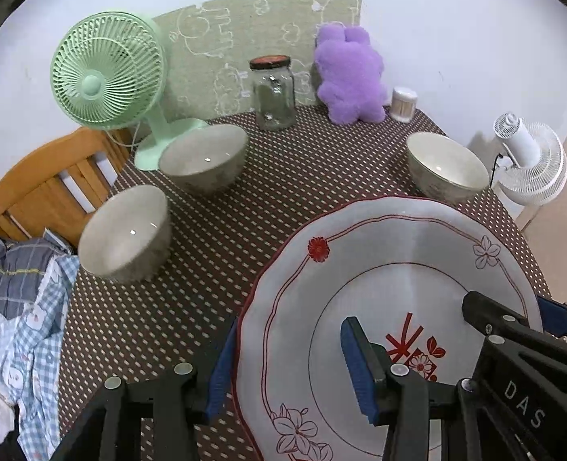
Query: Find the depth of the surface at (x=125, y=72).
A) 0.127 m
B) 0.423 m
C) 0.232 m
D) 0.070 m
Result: C
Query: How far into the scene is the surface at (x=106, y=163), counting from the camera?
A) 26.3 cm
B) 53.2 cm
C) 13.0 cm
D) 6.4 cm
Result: B
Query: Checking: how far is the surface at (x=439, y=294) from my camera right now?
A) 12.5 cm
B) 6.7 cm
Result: A
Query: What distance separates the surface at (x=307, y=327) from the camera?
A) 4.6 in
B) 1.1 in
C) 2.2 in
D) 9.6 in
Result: A
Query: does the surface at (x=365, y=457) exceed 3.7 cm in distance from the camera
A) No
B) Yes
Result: B
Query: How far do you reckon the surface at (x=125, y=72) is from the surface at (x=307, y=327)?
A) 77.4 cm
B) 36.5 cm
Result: B
